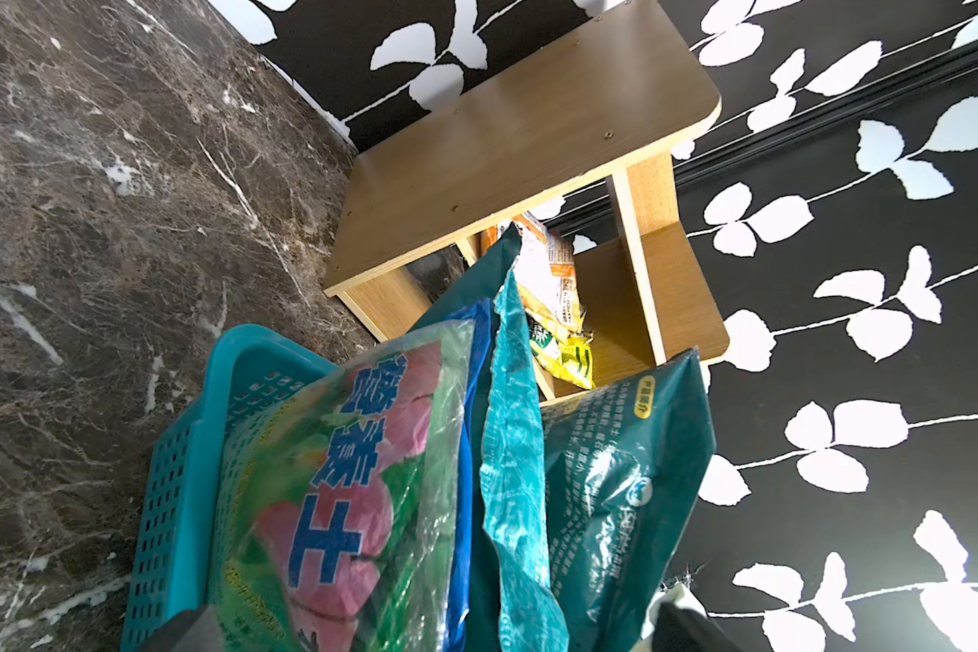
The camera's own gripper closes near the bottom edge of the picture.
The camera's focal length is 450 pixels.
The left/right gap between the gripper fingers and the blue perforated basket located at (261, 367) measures 4.0 inches to the left.
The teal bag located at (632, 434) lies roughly 5.9 inches from the fingertips.
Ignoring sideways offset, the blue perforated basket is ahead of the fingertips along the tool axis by 6.8 inches.
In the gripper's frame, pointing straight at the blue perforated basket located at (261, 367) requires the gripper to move down.
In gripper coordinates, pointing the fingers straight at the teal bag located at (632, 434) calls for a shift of 3.6 inches to the right and 1.2 inches down.
